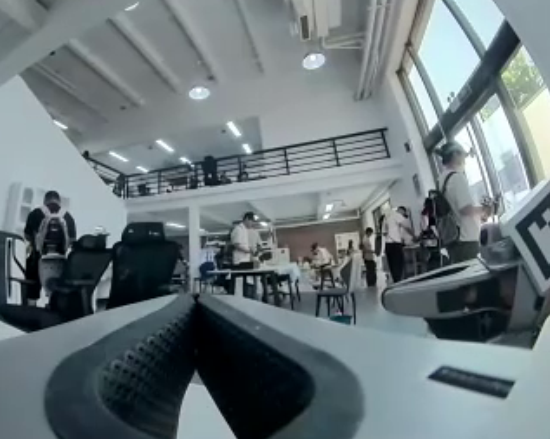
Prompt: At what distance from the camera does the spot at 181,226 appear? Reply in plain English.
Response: Roughly 701 centimetres from the viewpoint.

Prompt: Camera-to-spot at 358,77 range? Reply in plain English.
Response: Its depth is about 695 centimetres.

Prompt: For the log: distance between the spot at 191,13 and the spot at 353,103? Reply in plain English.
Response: Close to 495 centimetres.

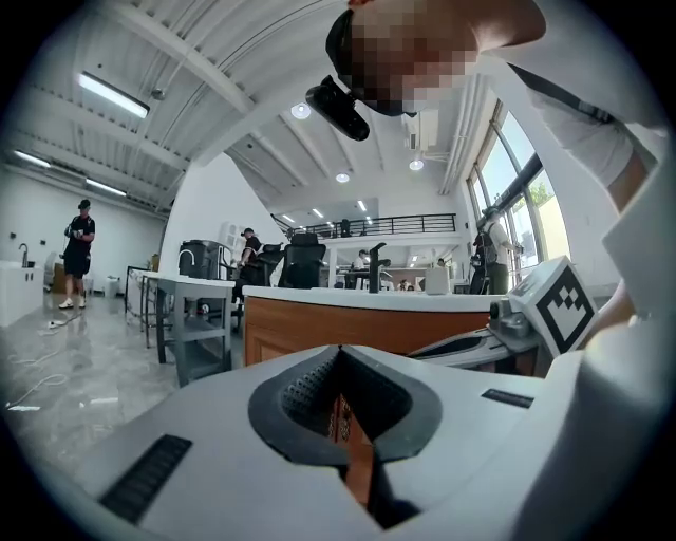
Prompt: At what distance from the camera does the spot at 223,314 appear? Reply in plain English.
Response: Roughly 99 centimetres from the viewpoint.

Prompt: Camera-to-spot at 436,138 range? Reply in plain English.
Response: Its depth is about 412 centimetres.

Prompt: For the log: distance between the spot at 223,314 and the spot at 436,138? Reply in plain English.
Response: Close to 725 centimetres.

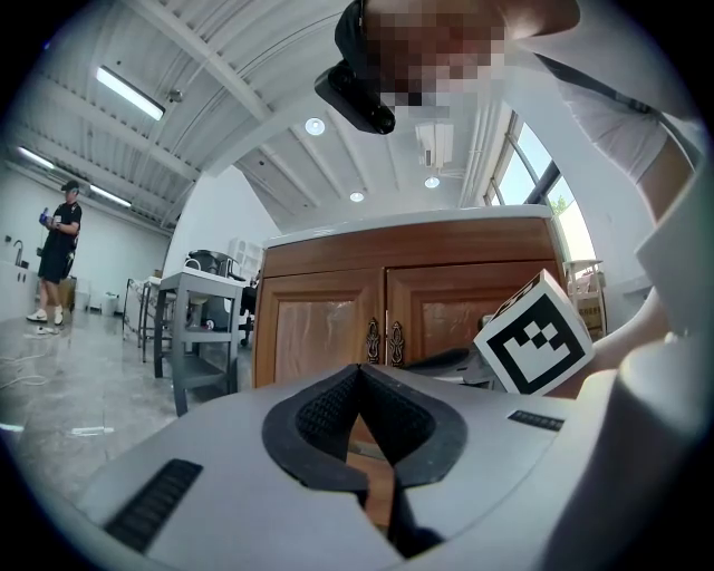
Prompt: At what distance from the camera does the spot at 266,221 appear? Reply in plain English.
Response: Roughly 433 centimetres from the viewpoint.

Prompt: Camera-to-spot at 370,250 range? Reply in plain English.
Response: Its depth is about 28 centimetres.

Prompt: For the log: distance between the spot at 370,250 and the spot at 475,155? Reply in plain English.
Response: Close to 623 centimetres.

